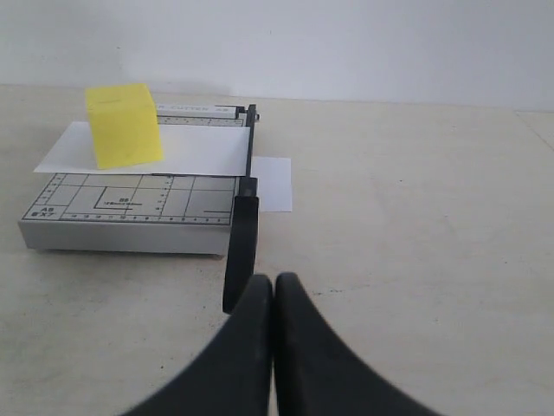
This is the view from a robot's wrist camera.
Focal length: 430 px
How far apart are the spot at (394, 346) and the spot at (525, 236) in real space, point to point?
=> 0.203 metres.
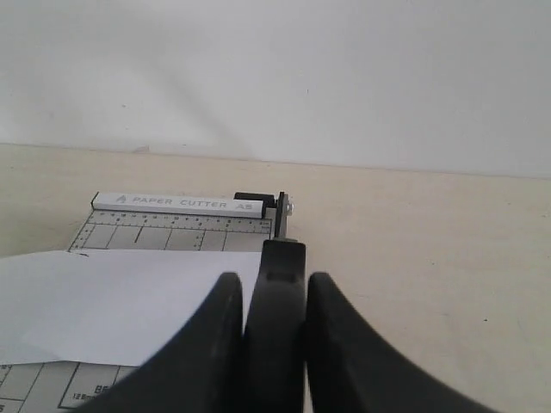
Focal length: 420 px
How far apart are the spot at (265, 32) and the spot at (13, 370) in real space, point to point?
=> 0.368 metres.
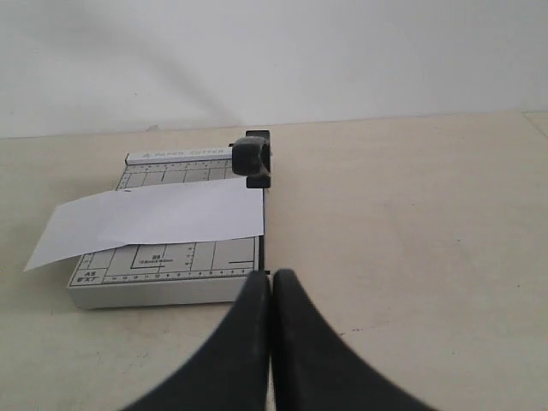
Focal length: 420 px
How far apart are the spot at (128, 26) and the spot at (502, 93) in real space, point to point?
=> 0.567 metres.
